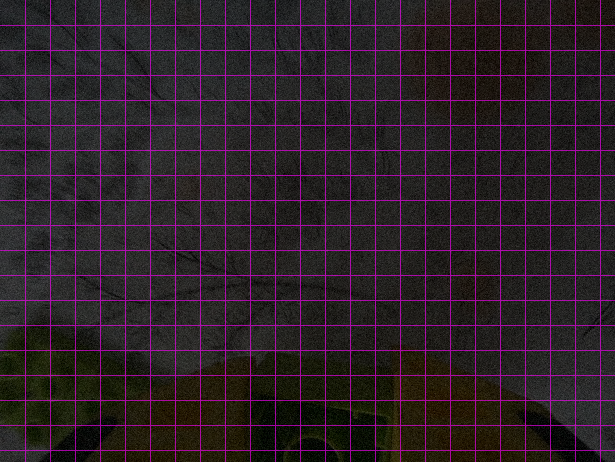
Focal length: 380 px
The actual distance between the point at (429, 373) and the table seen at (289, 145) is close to 8 cm.
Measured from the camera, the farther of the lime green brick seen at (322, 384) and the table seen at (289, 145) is the table.
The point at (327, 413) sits 8 cm from the camera.
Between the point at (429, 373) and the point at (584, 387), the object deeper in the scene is the point at (584, 387).
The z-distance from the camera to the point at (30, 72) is 13 cm.
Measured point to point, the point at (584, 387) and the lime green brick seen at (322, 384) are 8 cm apart.
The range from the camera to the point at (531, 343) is 11 cm.
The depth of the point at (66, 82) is 13 cm.
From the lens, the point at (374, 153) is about 11 cm away.
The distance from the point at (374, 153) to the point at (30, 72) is 12 cm.
